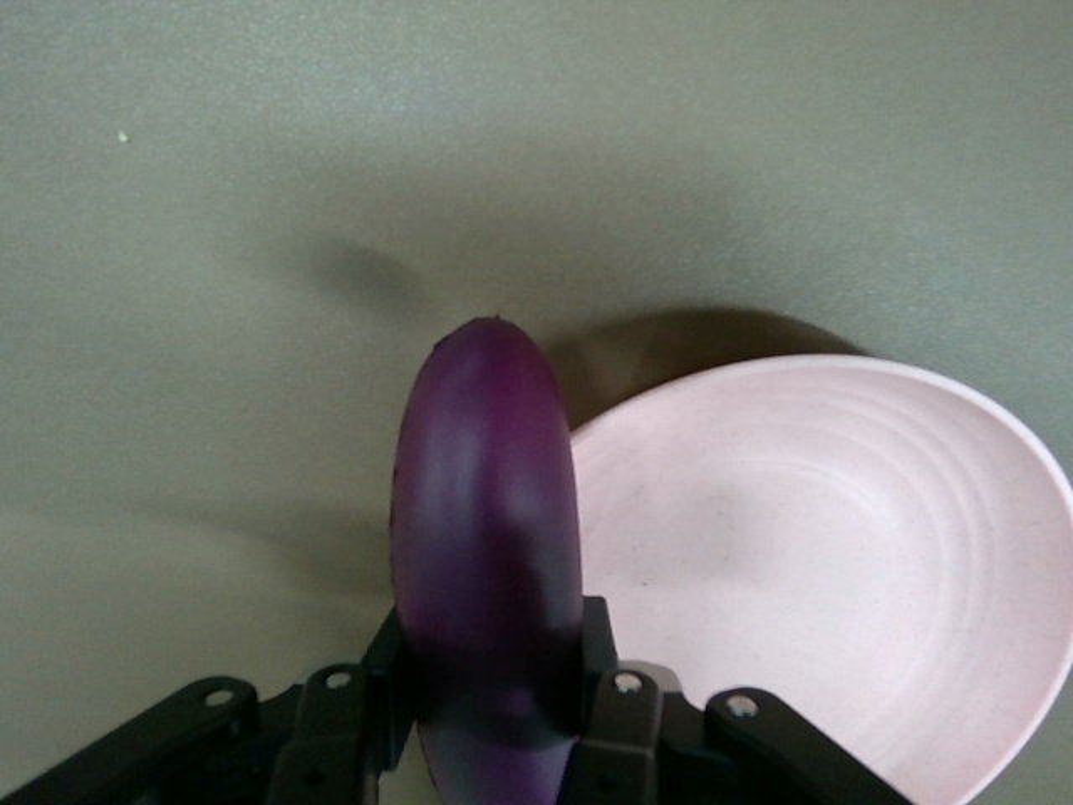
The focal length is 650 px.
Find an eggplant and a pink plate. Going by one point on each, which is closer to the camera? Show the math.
Eggplant: pixel (487, 549), depth ≈ 11.3 cm
Pink plate: pixel (835, 532), depth ≈ 19.9 cm
Depths: 11.3 < 19.9
Closer to the camera: eggplant
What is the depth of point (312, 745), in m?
0.092
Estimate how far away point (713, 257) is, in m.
0.169
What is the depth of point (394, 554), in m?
0.126
